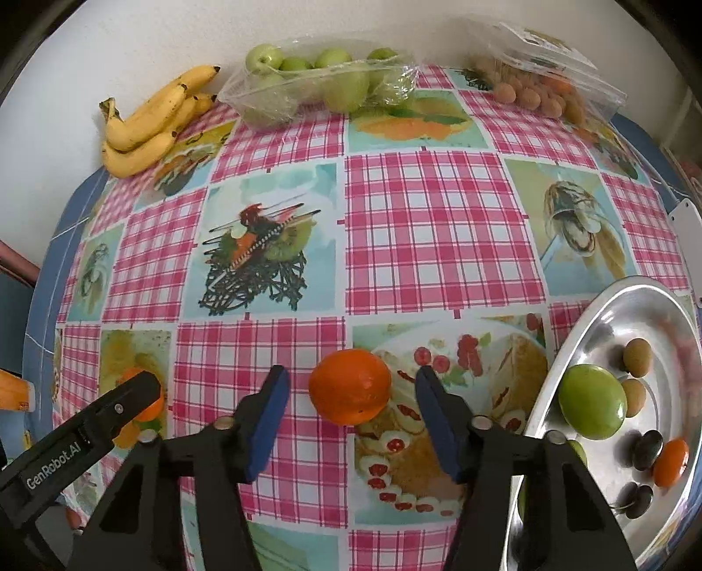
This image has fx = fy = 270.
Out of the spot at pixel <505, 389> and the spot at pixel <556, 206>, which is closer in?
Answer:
Pretty sure it's the spot at pixel <505, 389>.
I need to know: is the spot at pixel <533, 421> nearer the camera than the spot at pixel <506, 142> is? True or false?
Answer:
true
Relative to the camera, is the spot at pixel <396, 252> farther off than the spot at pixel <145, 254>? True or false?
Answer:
false
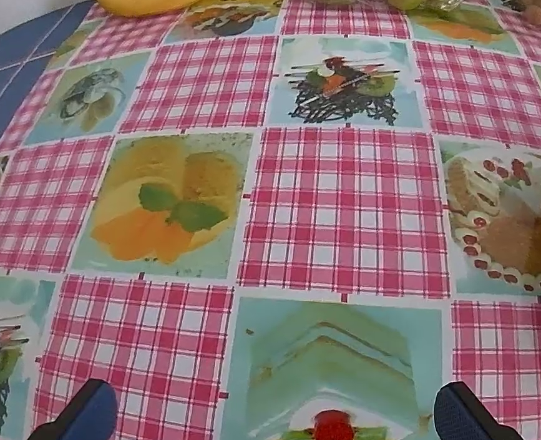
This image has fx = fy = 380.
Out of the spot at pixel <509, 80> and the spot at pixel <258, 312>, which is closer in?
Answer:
Pretty sure it's the spot at pixel <258, 312>.
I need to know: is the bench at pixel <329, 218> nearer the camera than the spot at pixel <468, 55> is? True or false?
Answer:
true
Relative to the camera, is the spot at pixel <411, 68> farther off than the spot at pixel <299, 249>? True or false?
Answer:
true
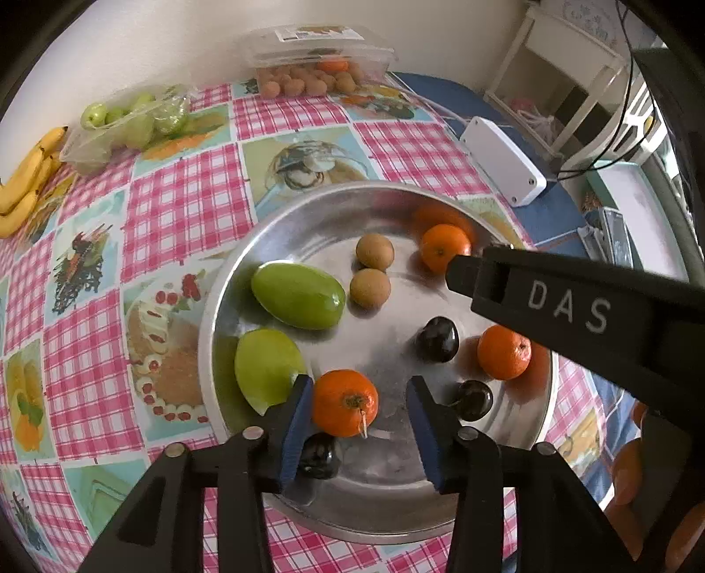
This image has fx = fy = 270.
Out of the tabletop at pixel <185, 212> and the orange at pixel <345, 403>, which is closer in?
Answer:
Pretty sure it's the orange.
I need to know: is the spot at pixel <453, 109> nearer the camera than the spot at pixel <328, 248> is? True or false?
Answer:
false
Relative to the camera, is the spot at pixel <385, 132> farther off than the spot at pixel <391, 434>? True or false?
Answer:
true
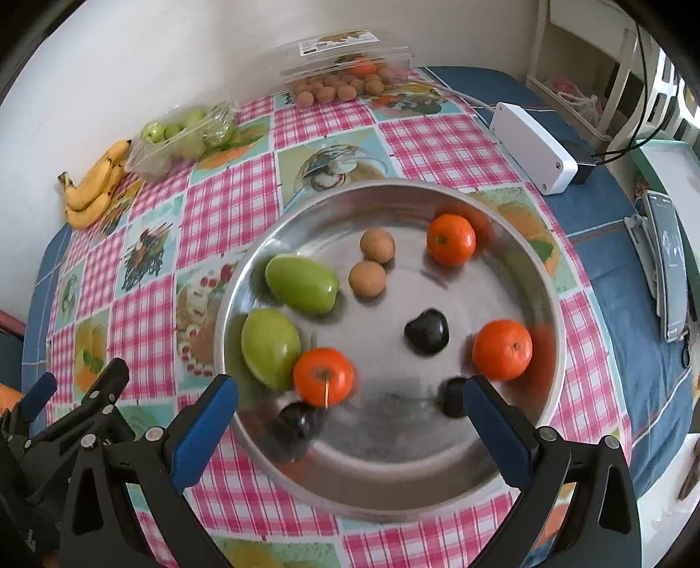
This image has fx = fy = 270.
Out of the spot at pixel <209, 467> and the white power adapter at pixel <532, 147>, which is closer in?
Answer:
Pretty sure it's the spot at pixel <209, 467>.
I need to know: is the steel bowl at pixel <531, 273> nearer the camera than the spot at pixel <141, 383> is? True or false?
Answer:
true
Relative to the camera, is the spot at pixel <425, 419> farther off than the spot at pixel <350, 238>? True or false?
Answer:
false
